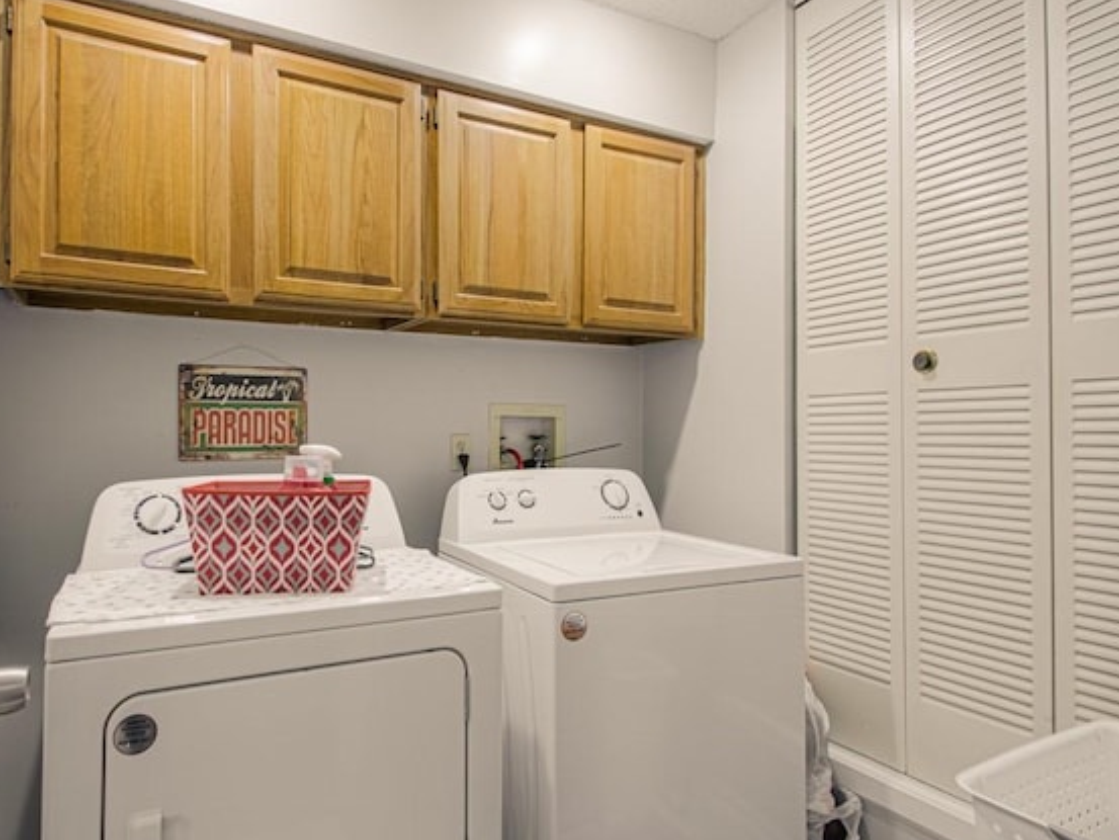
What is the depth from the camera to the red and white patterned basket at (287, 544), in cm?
129.6
